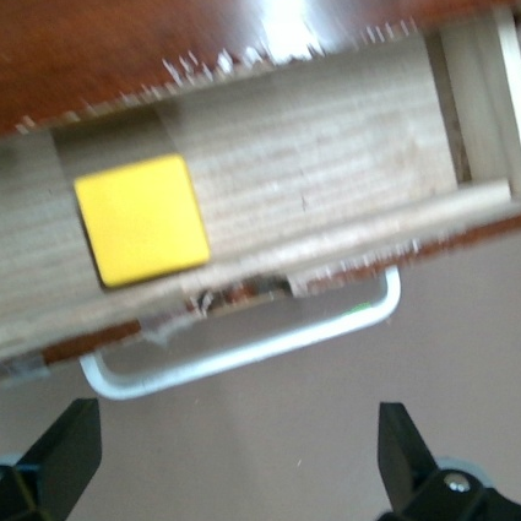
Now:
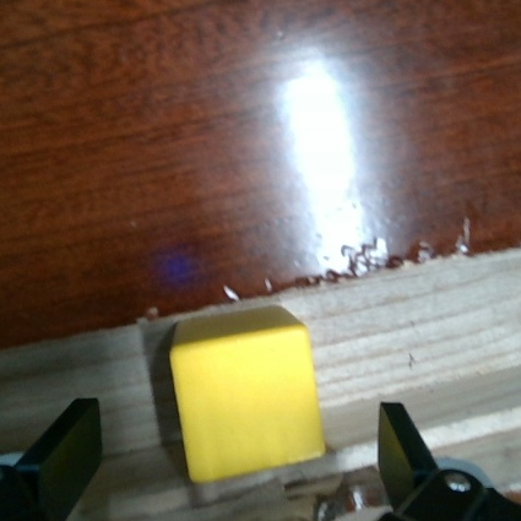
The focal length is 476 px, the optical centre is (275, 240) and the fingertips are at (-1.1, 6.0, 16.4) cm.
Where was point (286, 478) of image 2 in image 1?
[186, 284]
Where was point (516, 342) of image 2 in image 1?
[397, 183]
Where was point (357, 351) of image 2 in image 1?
[255, 199]
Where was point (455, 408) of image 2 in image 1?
[332, 229]
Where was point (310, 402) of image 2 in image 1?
[193, 217]
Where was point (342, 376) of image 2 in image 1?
[245, 221]
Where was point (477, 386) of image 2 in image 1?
[358, 216]
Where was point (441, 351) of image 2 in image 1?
[331, 195]
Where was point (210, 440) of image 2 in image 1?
[114, 248]
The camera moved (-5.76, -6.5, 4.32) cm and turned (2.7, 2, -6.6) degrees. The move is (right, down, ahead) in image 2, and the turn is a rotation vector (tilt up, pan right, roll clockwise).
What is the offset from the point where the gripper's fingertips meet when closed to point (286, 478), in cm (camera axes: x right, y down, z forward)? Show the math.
In image 1: (186, 284)
Lens distortion: small
Without the rotation = (186, 284) rotated by (-2.7, -2, 6.6) degrees = (162, 295)
Shift in y = 295 − 478 = -183 px
Pixels from centre = 295 − 240 = 55 px
Depth = (focal length × move down − pixels from centre × move ahead) / shift = (476 × (-6.5) − 55 × 4.32) / (-183) = (-3094 − 237.6) / (-183) = -3331.6 / (-183) = 18.2 cm
Right of the camera = (x − centre x) × depth / focal length = (286 − 275) × 18.2 / 476 = 0.4 cm
Down from the camera = (y − centre y) × depth / focal length = (478 − 240) × 18.2 / 476 = 9.1 cm
Offset = (right, down, depth) − fingertips = (0.4, 9.1, 18.2) − (-1.1, 6.0, 16.4) = (1.5, 3.1, 1.8) cm
Between the fingers? no
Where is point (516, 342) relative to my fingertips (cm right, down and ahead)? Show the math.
In image 1: (397, 183)
Lens distortion: small
Without the rotation = (397, 183) rotated by (-2.7, -2, 6.6) degrees = (383, 219)
Shift in x = 383 − 516 = -133 px
Pixels from centre = 383 − 275 = 108 px
Depth = (focal length × move right − pixels from centre × move ahead) / shift = (476 × (-5.76) − 108 × 4.32) / (-133) = (-2741.76 − 466.56) / (-133) = -3208.32 / (-133) = 24.1 cm
Right of the camera = (x − centre x) × depth / focal length = (516 − 275) × 24.1 / 476 = 12.2 cm
Down from the camera = (y − centre y) × depth / focal length = (342 − 240) × 24.1 / 476 = 5.2 cm
Offset = (right, down, depth) − fingertips = (12.2, 5.2, 24.1) − (-1.1, 6.0, 16.4) = (13.3, -0.8, 7.7) cm
Between the fingers? no
